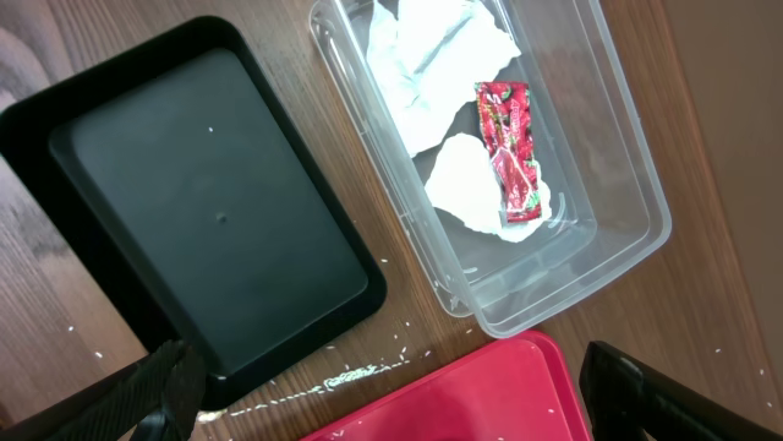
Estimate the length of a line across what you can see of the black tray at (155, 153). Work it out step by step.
Physical size ≈ 28.4 cm
Edges: (102, 64), (289, 364)
Size in pixels = sqrt((289 - 102)^2 + (364 - 64)^2) = 354 px
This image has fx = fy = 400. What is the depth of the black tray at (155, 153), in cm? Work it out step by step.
Distance = focal length * physical size / size in pixels = 400 * 28.4 / 354 = 32.1 cm
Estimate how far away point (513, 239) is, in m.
0.386
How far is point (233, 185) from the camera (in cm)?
34.4
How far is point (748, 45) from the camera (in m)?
0.459
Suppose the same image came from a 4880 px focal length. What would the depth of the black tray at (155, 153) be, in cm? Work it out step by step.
Distance = focal length * physical size / size in pixels = 4880 * 28.4 / 354 = 391.5 cm
